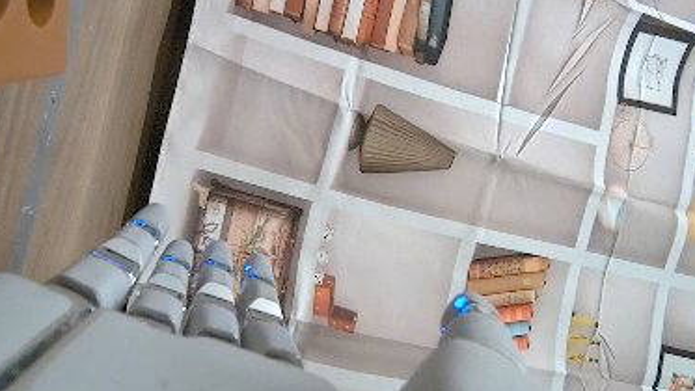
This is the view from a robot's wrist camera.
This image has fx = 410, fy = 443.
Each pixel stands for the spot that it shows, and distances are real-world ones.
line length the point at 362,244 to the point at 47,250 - 0.336 metres
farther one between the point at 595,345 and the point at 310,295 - the point at 595,345
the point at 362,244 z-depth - 0.507 metres
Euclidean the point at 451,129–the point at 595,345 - 0.331 metres
